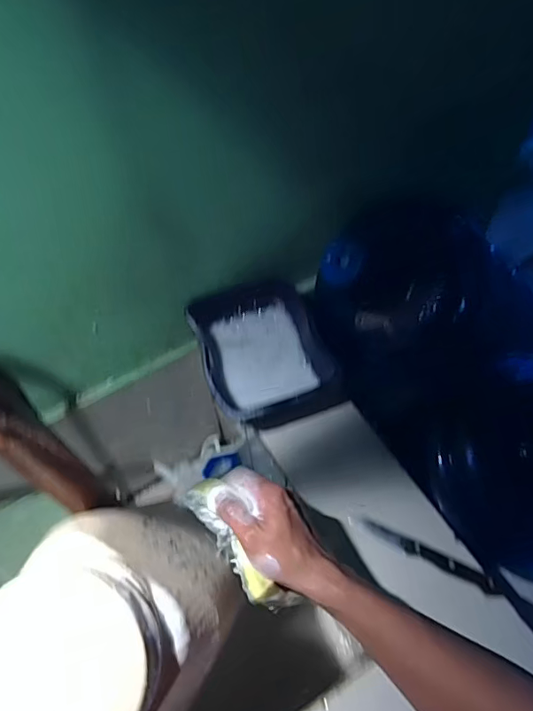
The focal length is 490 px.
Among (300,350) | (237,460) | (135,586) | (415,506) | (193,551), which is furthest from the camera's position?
(237,460)

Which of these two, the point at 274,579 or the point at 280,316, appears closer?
the point at 274,579

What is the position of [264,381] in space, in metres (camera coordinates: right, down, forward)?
(-0.003, 0.036, 0.685)

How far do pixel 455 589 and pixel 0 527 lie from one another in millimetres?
692

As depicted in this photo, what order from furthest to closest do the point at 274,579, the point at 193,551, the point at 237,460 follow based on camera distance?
the point at 237,460 → the point at 193,551 → the point at 274,579

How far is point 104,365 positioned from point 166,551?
34.0 centimetres

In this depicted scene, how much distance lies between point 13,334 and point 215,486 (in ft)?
1.000

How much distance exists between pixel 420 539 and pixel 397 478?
0.079 m

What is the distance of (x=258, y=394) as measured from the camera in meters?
0.673

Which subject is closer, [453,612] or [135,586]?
[135,586]

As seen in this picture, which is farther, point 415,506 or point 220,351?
point 220,351

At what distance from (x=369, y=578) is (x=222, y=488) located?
0.233 m

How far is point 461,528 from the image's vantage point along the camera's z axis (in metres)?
0.593

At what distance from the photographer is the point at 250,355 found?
2.337 feet

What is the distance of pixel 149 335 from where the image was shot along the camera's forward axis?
73.0 cm

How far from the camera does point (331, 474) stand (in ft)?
2.149

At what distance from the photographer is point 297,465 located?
65.9 cm

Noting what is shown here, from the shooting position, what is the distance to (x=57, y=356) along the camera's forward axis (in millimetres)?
637

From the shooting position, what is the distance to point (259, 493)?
0.454 meters

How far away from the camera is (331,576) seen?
41.5 centimetres

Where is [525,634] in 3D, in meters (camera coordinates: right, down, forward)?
(0.280, 0.301, 0.534)

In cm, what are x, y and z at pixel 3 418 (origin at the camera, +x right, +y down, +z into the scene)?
(-16.4, 3.9, 30.8)
